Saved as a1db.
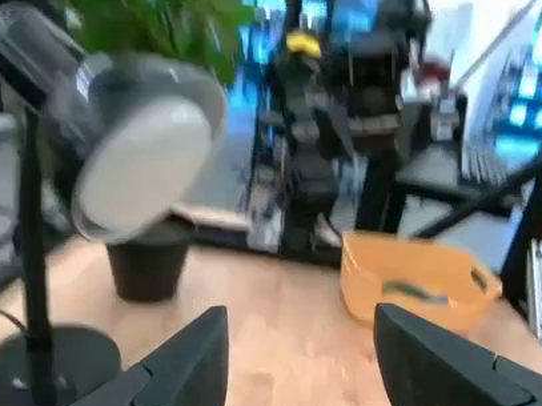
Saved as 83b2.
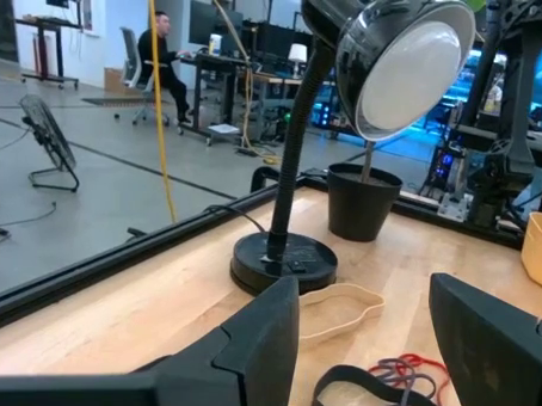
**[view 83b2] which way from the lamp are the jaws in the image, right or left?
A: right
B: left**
B

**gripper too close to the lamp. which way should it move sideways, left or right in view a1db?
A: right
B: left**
A

